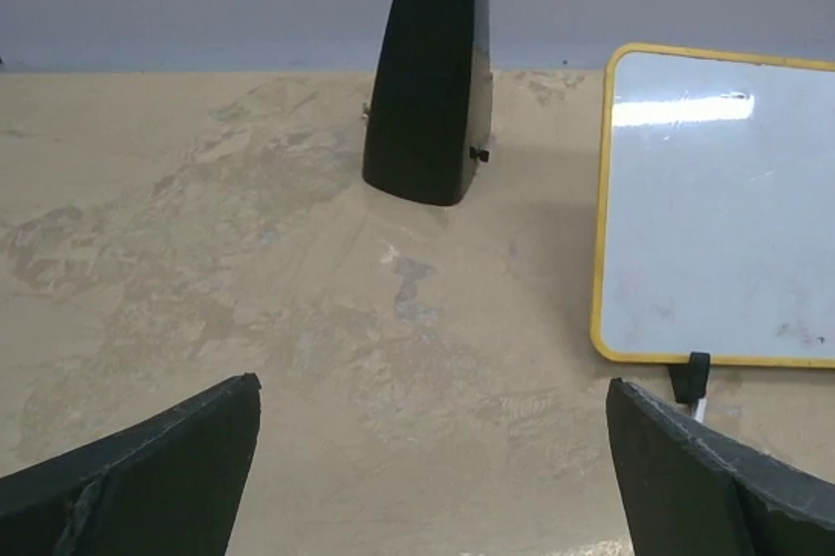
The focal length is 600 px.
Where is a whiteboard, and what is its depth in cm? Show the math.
Position in the image: (773, 185)
Edge pixels: (767, 364), (775, 58)
Span in the image = √((775 − 767)² + (364 − 58)²) = 306 px
Physical span ≈ 20.9 cm
Distance = focal length × physical span ÷ span in the image = 600 × 20.9 ÷ 306 = 41.0 cm
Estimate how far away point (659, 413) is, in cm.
12.1
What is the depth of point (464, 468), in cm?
36.4
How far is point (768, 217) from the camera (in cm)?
40.7
